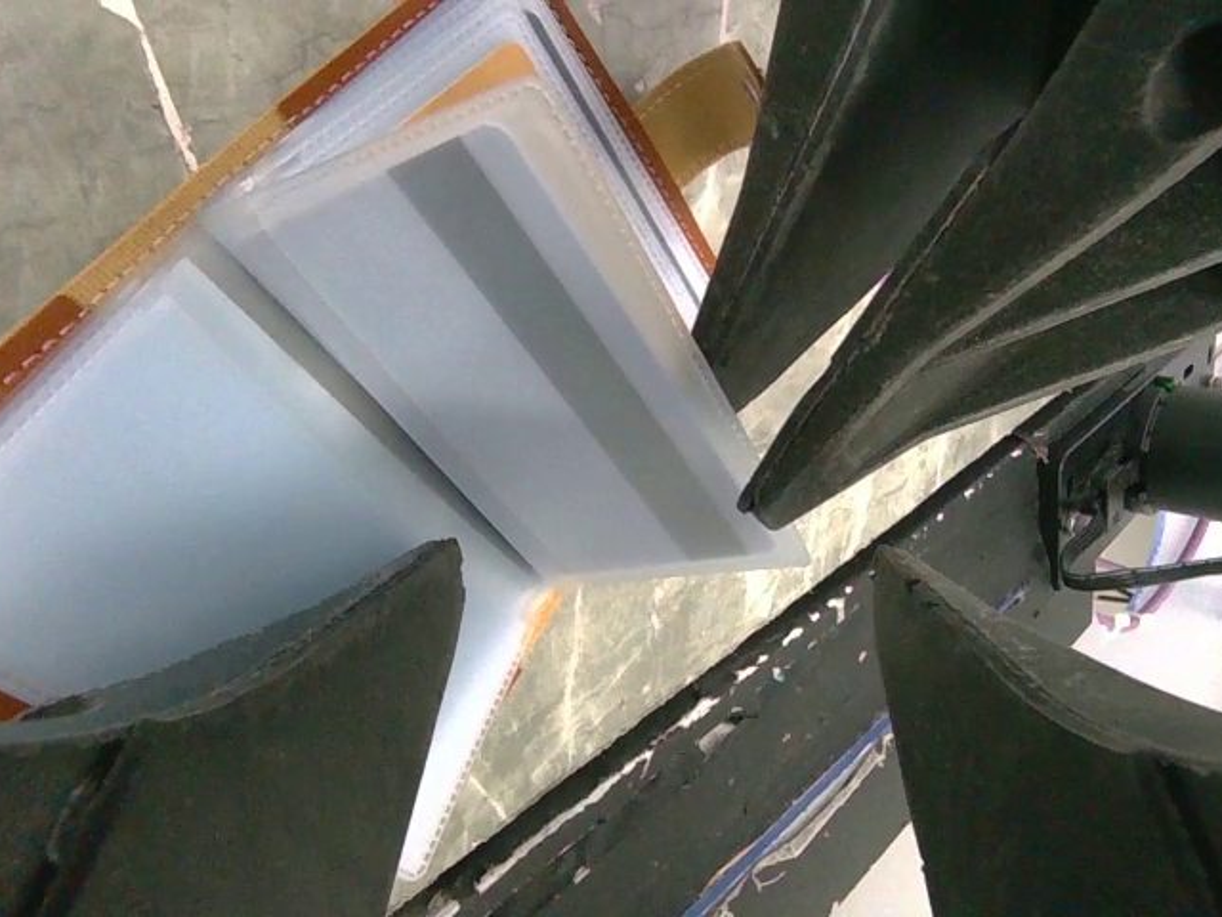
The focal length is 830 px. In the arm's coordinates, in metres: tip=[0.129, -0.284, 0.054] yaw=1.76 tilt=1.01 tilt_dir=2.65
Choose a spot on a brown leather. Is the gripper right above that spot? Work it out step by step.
Brown leather: pixel (697, 109)
Going straight down, the gripper lands at: (664, 560)
Error right in the image ≈ 0.032 m
Error up in the image ≈ 0.088 m
Image right, in the arm's axes = (cos(yaw), sin(yaw)) = (cos(1.76), sin(1.76)) = (-0.188, 0.982)
Image up, in the arm's axes = (-sin(yaw), cos(yaw)) = (-0.982, -0.188)
Move = error right × image right + error up × image up = 0.032 × (-0.188, 0.982) + 0.088 × (-0.982, -0.188) = (-0.092, 0.015) m
New position = tip + move = (0.129, -0.284) + (-0.092, 0.015) = (0.037, -0.269) m
Length of the move = √((-0.092)² + 0.015²) = 0.093 m
Lined up (within 0.02 m)? 0.093 ≥ 0.02, so no
